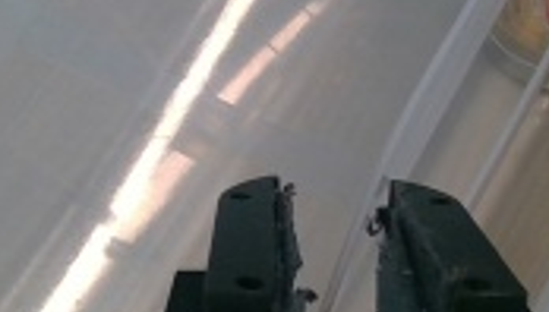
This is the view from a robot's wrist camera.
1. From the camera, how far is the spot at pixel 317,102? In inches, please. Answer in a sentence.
Looking through the camera, the spot at pixel 317,102 is about 10.9 in away.
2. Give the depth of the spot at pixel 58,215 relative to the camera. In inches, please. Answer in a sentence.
The spot at pixel 58,215 appears at a camera distance of 10.6 in.
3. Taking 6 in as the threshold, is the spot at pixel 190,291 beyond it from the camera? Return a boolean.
false
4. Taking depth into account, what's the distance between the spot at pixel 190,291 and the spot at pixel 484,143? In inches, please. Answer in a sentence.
Going straight from the spot at pixel 190,291 to the spot at pixel 484,143 covers 8.1 in.
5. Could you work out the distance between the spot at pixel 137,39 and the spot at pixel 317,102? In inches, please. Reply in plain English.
Straight-line distance, the spot at pixel 137,39 to the spot at pixel 317,102: 3.3 in.
